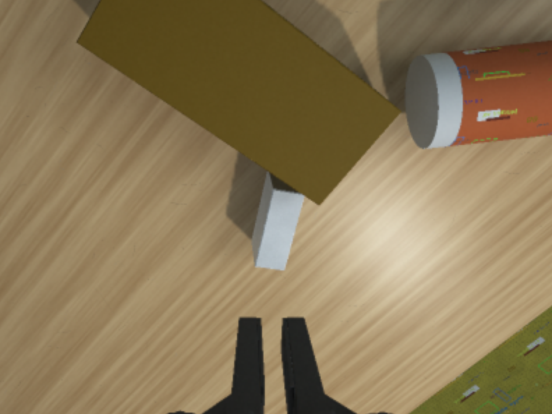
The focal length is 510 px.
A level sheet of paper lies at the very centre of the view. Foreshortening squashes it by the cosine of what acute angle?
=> 27°
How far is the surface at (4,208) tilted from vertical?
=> 90°
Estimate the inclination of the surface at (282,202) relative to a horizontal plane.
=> 0°
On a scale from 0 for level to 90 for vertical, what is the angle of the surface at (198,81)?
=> 0°
